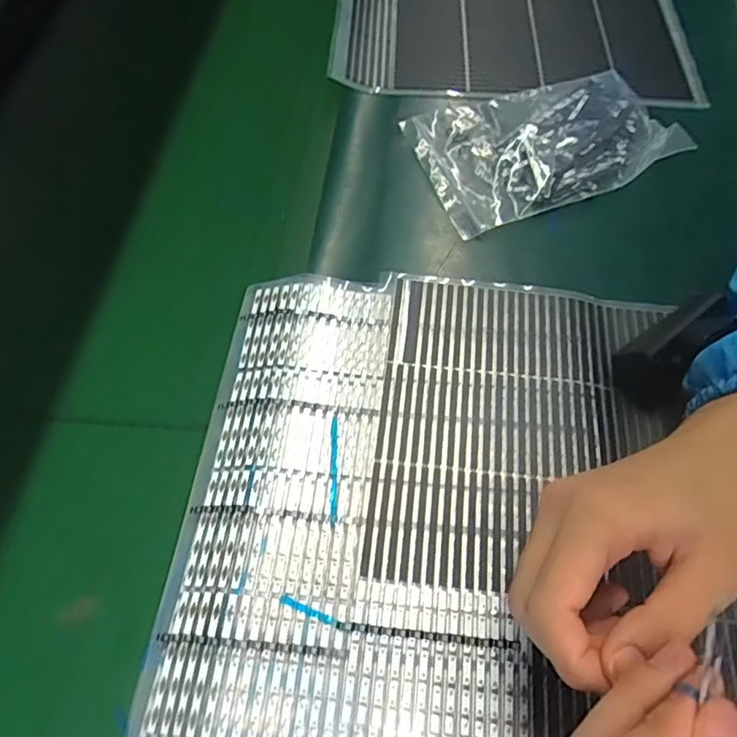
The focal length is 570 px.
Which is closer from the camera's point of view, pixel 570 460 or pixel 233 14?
pixel 570 460

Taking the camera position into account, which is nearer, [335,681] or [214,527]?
[335,681]

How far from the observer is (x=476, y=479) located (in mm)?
303

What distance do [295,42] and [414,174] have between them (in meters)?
0.256

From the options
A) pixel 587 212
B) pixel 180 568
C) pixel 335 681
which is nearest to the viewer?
pixel 335 681

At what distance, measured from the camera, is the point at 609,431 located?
1.047ft

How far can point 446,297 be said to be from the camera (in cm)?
36.4

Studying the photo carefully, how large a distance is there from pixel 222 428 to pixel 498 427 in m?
0.156

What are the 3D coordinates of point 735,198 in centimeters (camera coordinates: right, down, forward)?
(27.3, -12.5, 41.9)

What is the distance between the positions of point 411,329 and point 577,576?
185 mm

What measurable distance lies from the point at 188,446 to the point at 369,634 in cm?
14.6

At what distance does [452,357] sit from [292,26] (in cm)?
42.4

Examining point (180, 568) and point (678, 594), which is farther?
point (180, 568)

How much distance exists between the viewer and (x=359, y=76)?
47.5 centimetres

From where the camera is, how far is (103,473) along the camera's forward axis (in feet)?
1.072

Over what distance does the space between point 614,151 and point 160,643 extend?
428mm

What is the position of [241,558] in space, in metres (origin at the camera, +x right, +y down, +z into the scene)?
(-0.062, 0.094, 0.280)

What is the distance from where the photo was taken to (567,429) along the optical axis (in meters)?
0.317

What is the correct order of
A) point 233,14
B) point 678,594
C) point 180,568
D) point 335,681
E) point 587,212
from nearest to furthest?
1. point 678,594
2. point 335,681
3. point 180,568
4. point 587,212
5. point 233,14

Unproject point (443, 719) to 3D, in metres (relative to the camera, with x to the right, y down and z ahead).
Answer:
(0.033, 0.156, 0.244)

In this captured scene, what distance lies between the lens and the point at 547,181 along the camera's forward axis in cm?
40.7

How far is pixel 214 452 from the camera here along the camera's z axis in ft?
1.044

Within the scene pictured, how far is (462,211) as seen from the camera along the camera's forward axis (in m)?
0.404
